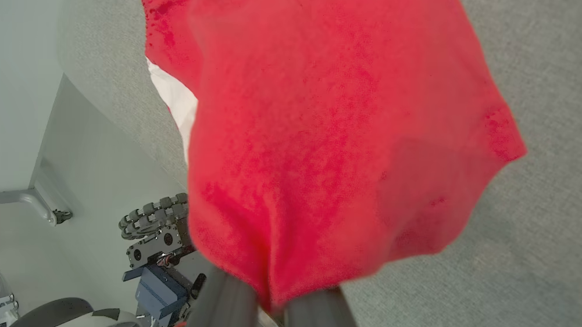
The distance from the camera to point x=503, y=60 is 0.17 metres.
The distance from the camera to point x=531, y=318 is 0.17 metres.
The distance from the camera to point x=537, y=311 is 0.17 metres.
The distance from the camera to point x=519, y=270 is 0.17 metres.
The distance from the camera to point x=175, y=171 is 0.28 metres.
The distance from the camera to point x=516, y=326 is 0.17 metres.
